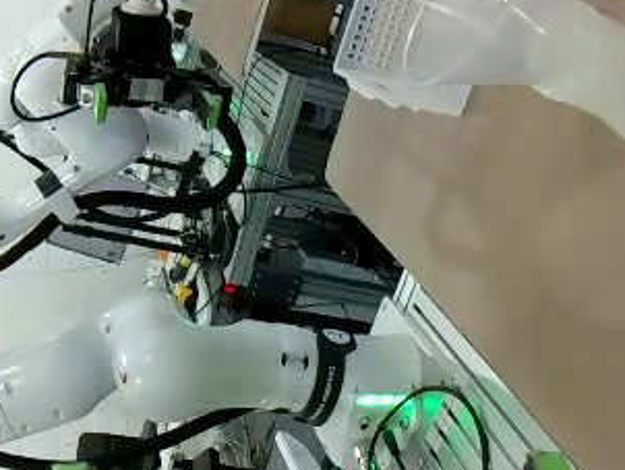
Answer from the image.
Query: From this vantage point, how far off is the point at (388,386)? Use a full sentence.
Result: The distance from the camera to the point at (388,386) is 36.2 inches.
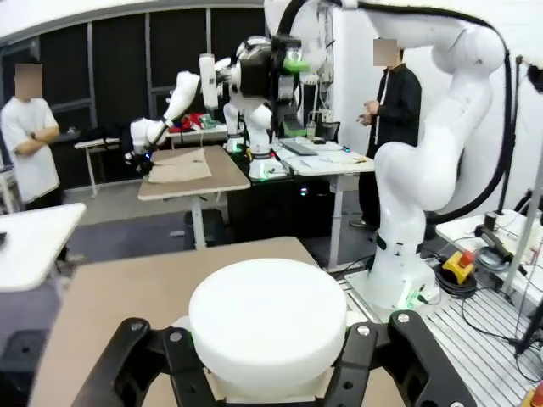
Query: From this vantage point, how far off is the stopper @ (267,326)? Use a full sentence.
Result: The distance from the camera to the stopper @ (267,326) is 3.5 inches.
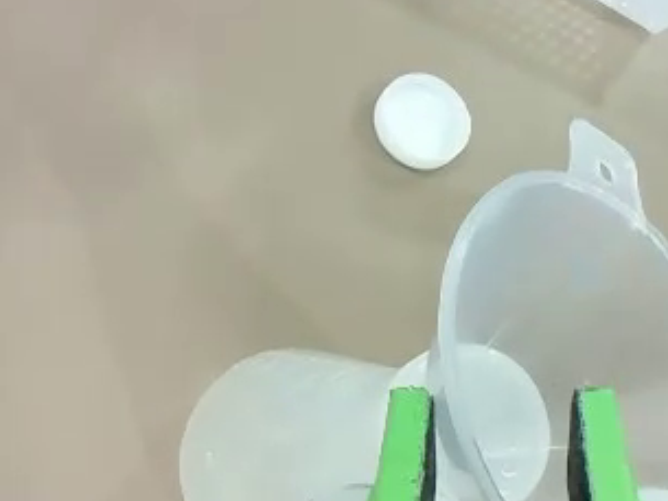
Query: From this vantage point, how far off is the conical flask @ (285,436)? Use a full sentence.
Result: The distance from the camera to the conical flask @ (285,436) is 13.8 inches.
